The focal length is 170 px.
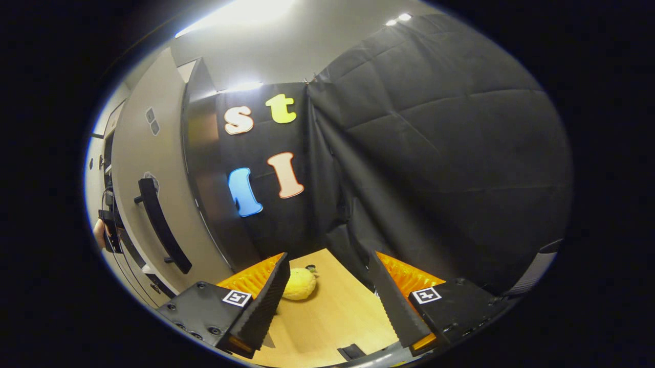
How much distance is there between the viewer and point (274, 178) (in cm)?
98.3

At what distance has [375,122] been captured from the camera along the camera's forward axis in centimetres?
63.9

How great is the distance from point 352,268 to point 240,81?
1789 millimetres

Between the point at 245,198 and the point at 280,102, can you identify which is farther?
the point at 280,102

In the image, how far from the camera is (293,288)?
1.608 feet

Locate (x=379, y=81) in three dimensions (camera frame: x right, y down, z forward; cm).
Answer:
(22.0, -52.3, 54.0)

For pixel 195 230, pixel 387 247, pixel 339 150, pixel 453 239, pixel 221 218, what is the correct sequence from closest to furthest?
pixel 195 230 → pixel 221 218 → pixel 453 239 → pixel 387 247 → pixel 339 150

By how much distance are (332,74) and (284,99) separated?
0.419m

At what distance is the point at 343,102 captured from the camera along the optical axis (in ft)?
2.579

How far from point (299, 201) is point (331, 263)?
50.0 cm

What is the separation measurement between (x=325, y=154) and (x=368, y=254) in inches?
30.41

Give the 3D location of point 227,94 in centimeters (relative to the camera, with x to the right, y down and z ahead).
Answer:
(-72.0, -75.2, 81.1)

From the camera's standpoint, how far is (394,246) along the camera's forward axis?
74.2 centimetres

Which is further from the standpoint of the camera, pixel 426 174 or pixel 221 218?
pixel 426 174

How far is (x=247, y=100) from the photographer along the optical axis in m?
0.892

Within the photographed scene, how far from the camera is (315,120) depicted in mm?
1073

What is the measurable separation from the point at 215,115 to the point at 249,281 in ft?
2.344

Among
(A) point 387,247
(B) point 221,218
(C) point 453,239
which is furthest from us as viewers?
(A) point 387,247

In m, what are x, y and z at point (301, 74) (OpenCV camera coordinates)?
(-0.229, -1.092, 1.060)

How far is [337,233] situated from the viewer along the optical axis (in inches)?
42.48

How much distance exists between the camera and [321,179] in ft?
3.534

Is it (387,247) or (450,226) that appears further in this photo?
(387,247)

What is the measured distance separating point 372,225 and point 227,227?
0.758 metres
